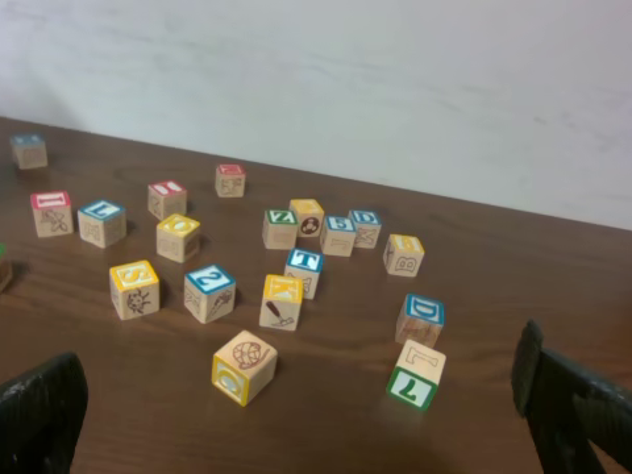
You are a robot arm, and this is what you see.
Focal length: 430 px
The distance from the camera to the picture cube @ (245, 366) is 27 centimetres.
The distance from the camera to the surface at (547, 407) is 9 centimetres.
The distance from the camera to the surface at (94, 111) is 58 centimetres.
The distance from the camera to the surface at (84, 240) is 39 centimetres.
